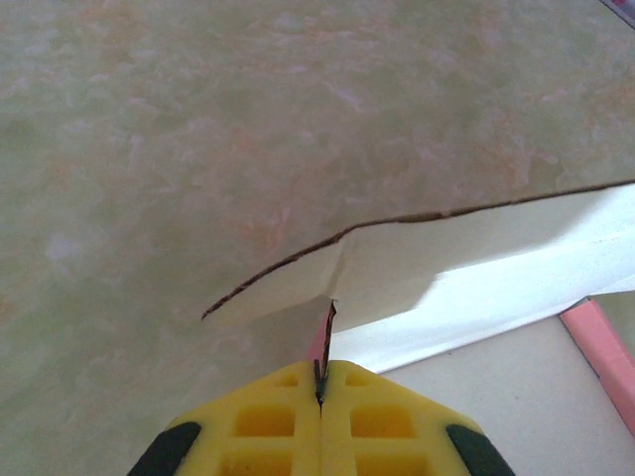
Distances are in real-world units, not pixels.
Operator: dist the spot at pixel x=144, y=15 to the spot at pixel x=468, y=23? Answer in a sentence.
Robot: In the real scene, the spot at pixel x=144, y=15 and the spot at pixel x=468, y=23 are separated by 314 mm, point to point.
Operator: Calculate the distance from the spot at pixel x=482, y=183 to the spot at pixel x=203, y=203. Answer in a sentence.
Robot: Going straight from the spot at pixel x=482, y=183 to the spot at pixel x=203, y=203 covers 213 mm.
Operator: What distance separates the spot at pixel x=62, y=443 from the camera? Answer in a sentence.
Robot: The scene depth at the spot at pixel x=62, y=443 is 186 mm.
